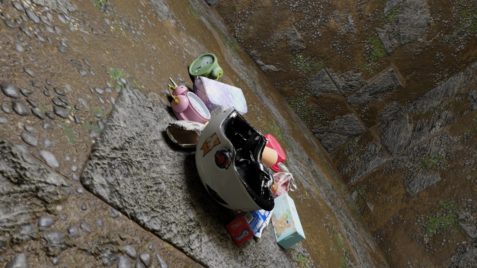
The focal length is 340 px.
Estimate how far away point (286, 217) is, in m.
1.058
